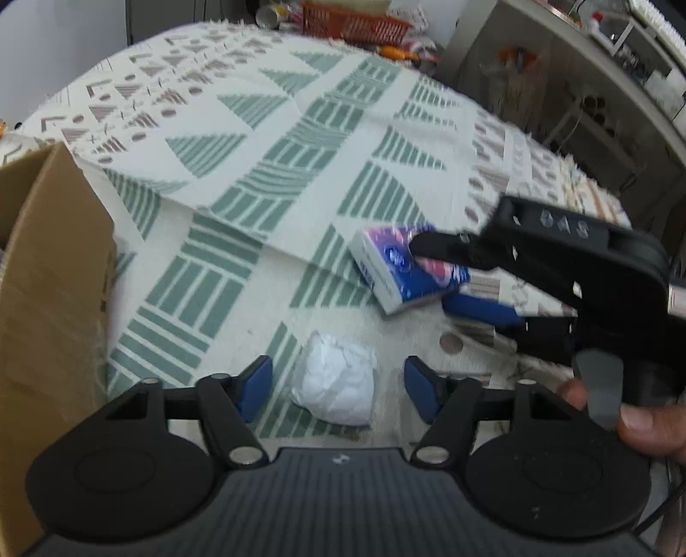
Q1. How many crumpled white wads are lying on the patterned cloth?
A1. There is one crumpled white wad on the cloth.

Q2. Estimate the camera's range to the crumpled white tissue wad at (x=337, y=385).
A2. ~14.2 cm

Q3. please estimate depth for the patterned blanket at (x=299, y=142)
A3. ~26.3 cm

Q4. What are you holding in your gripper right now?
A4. My gripper isn't clearly holding anything; its jaws are open on either side of a crumpled white object.

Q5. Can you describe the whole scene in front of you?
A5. A white cloth with green striped shapes and smaller brownish marks covers the surface in front of me, with a crumpled white wad and a small blue, white and pink packet on it. A cardboard box stands on the left, and a red basket and other clutter sit at the far edge. On the right, part of a hand is visible beside a black device, with more clutter behind it.

Q6. Quick one: how much further out is the spot at (x=332, y=64) than the spot at (x=353, y=480)?
A6. ~30.6 cm

